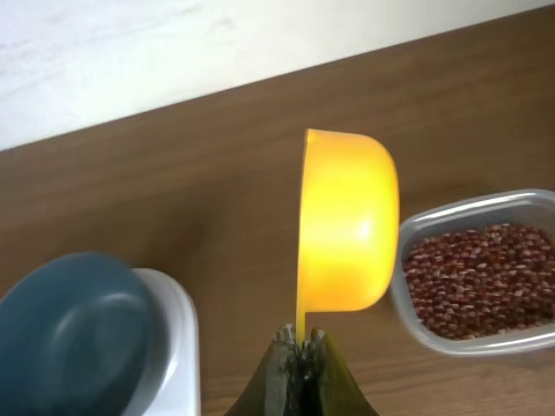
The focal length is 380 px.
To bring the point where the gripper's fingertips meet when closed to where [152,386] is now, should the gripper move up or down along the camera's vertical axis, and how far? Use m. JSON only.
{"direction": "down", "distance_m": 0.109}

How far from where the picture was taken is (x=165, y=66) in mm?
510

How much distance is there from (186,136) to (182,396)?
32.8cm

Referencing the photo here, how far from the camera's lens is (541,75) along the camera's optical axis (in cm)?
42.5

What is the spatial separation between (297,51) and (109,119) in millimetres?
301

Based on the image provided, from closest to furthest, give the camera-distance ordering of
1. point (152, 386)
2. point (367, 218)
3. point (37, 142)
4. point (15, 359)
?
point (367, 218) < point (152, 386) < point (15, 359) < point (37, 142)

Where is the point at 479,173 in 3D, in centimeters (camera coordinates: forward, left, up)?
(39.0, -21.9, 3.7)

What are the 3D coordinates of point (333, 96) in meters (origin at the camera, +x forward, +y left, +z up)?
(0.495, -0.075, 0.148)

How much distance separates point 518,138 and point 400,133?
0.129 metres

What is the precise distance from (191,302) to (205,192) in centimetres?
14.1

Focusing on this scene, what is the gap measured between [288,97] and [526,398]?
42.5cm

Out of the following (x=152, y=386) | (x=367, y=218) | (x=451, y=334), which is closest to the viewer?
(x=367, y=218)

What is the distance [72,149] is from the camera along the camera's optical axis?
57.9cm

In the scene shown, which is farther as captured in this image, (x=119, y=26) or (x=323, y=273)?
(x=119, y=26)

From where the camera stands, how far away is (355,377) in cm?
33.6

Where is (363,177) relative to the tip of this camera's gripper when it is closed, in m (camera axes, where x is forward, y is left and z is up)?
(0.009, -0.017, 0.043)

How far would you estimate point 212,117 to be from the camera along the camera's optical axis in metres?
0.535

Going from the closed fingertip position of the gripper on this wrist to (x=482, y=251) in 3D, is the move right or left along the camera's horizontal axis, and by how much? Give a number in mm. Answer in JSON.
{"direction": "right", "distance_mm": 171}

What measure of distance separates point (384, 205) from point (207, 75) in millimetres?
481

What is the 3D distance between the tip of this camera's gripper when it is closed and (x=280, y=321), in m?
0.294

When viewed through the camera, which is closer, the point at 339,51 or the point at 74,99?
the point at 339,51

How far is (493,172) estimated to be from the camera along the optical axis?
0.387 m

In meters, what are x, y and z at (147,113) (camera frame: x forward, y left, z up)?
(0.572, 0.192, 0.140)

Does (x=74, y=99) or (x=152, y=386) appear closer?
(x=152, y=386)

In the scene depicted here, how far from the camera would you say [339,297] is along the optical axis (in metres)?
0.102

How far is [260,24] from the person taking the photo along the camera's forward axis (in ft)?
1.536

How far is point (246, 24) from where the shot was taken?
0.467 meters
